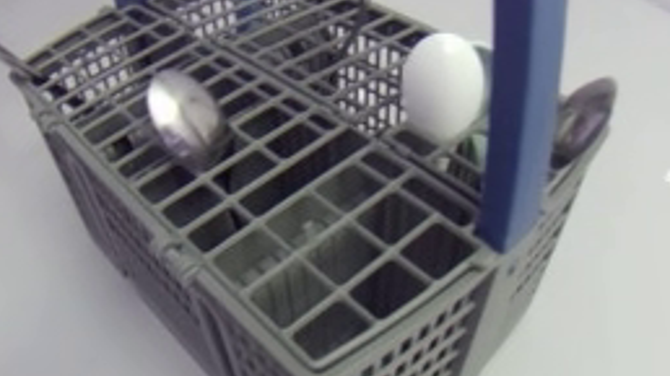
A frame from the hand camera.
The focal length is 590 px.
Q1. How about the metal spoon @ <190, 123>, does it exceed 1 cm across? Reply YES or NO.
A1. YES

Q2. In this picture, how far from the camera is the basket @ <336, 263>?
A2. 16.8 cm

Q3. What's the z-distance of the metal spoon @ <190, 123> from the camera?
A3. 18.5 cm

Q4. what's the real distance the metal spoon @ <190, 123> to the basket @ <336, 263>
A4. 6.6 cm

